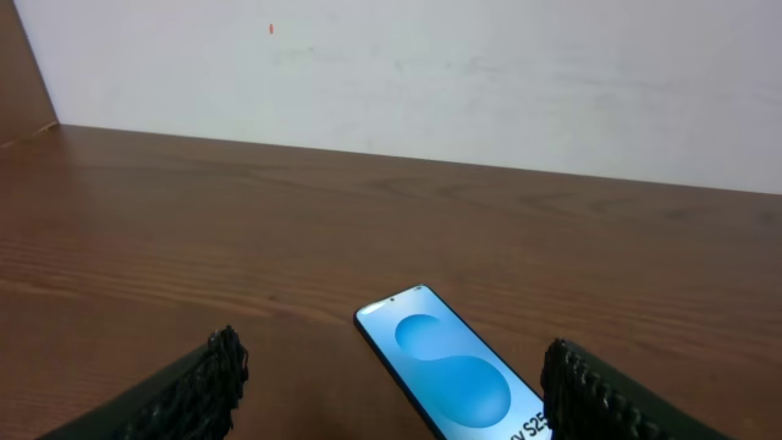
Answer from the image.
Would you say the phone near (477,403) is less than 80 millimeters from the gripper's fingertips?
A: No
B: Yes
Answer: A
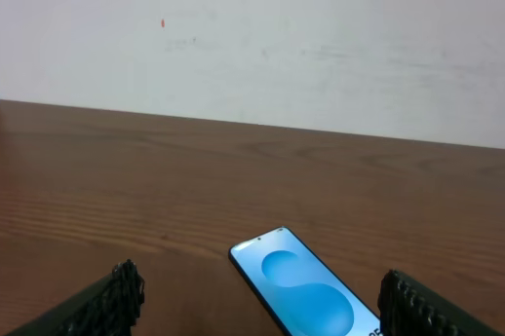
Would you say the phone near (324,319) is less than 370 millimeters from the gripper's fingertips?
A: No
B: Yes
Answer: B
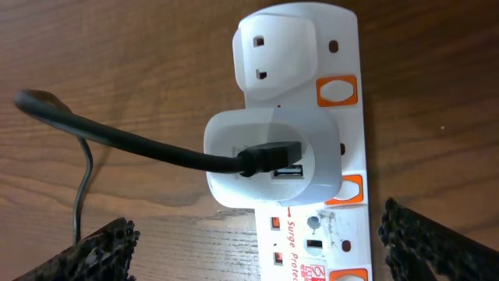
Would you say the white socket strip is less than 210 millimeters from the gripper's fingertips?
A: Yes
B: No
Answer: A
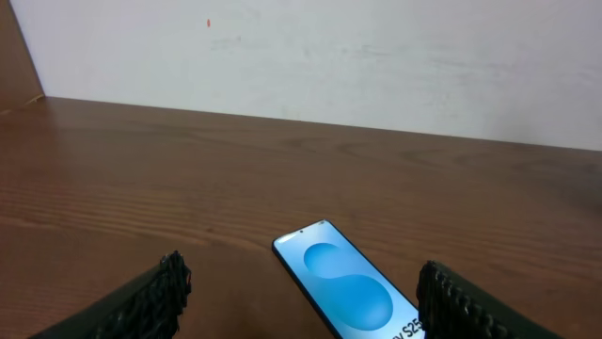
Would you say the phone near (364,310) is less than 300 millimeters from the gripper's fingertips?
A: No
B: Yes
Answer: B
